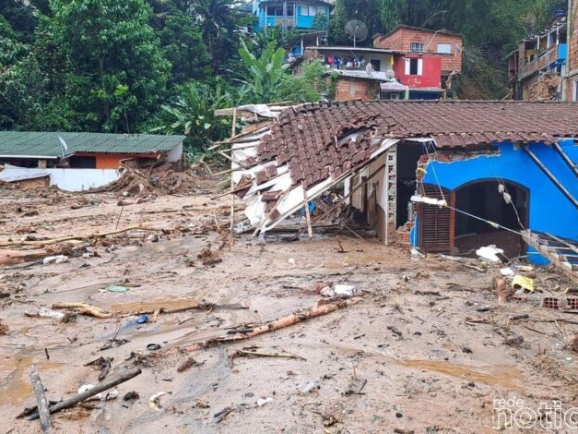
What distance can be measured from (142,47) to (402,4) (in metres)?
19.3

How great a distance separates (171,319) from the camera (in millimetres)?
8081

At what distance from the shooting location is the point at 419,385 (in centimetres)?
571

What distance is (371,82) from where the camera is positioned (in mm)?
33147

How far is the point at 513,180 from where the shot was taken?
12.4m

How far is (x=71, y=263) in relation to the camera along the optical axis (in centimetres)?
1137

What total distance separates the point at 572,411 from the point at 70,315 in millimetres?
6532

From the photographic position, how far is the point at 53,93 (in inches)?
1301

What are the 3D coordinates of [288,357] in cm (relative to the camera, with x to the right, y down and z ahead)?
(-1, 160, 635)

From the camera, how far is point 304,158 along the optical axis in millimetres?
12702

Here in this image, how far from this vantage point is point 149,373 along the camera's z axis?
6070 millimetres

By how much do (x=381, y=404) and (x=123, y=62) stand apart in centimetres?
3002

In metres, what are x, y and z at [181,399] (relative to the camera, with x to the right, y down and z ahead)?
(-1.07, 1.80, 5.51)

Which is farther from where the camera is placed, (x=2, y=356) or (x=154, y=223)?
(x=154, y=223)

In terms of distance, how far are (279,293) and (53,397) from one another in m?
4.21

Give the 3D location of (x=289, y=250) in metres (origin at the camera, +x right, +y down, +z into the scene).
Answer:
(0.00, 0.74, 12.29)

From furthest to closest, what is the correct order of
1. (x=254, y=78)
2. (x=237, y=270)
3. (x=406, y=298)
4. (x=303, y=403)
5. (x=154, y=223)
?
1. (x=254, y=78)
2. (x=154, y=223)
3. (x=237, y=270)
4. (x=406, y=298)
5. (x=303, y=403)

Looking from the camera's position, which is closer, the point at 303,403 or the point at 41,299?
the point at 303,403

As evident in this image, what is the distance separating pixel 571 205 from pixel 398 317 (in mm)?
6959

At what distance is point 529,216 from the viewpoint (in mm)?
12534

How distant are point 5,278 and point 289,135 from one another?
762 cm

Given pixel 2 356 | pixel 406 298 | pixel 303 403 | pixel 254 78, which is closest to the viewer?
pixel 303 403

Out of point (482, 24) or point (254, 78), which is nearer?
point (254, 78)
